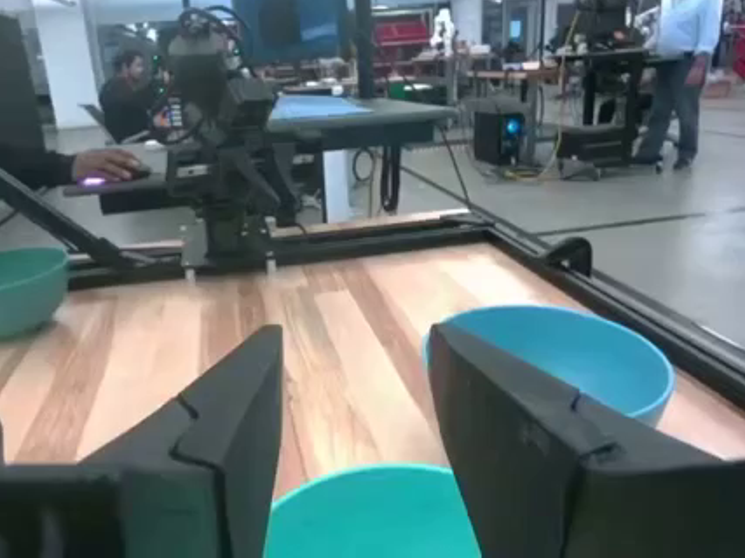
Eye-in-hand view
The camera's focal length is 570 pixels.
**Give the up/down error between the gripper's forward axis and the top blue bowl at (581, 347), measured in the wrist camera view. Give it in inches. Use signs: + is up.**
-6.2

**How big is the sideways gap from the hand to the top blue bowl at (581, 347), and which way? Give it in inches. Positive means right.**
+7.6

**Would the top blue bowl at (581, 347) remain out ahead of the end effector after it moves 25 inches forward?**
Nope

